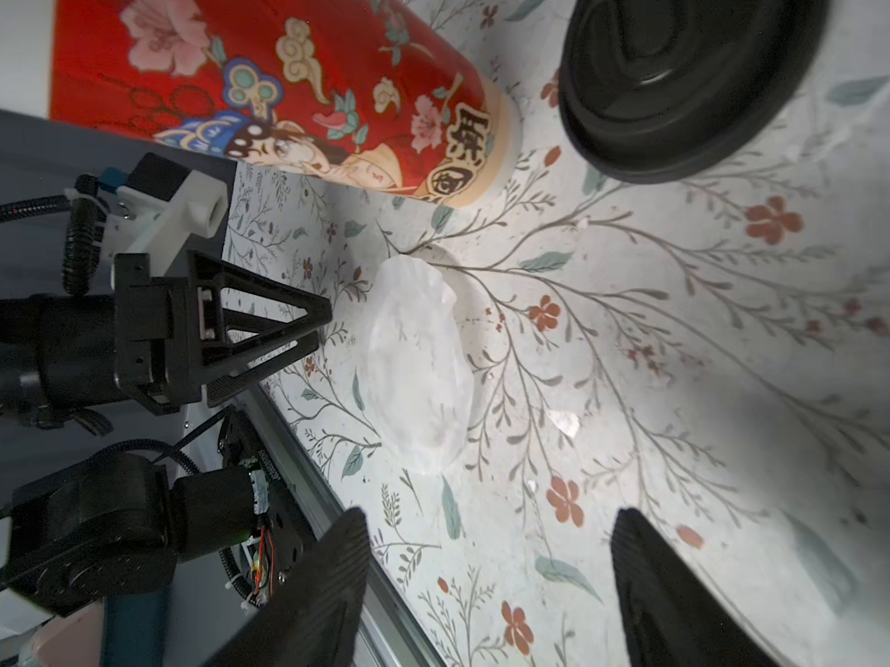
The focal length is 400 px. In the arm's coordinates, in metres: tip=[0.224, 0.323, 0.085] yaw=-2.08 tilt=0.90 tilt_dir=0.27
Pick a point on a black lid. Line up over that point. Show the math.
Black lid: pixel (692, 39)
Going straight down, the gripper lands at: (628, 470)
Error right in the picture ≈ 0.036 m
Error up in the picture ≈ 0.134 m
Picture right, in the arm's axes = (cos(yaw), sin(yaw)) = (cos(-2.08), sin(-2.08)) = (-0.487, -0.873)
Picture up, in the arm's axes = (-sin(yaw), cos(yaw)) = (0.873, -0.487)
Move = error right × picture right + error up × picture up = 0.036 × (-0.487, -0.873) + 0.134 × (0.873, -0.487) = (0.099, -0.097) m
New position = tip + move = (0.224, 0.323) + (0.099, -0.097) = (0.323, 0.226) m
Length of the move = √(0.099² + (-0.097)²) = 0.139 m
Lined up to begin with (within 0.02 m)? 0.139 ≥ 0.02, so no
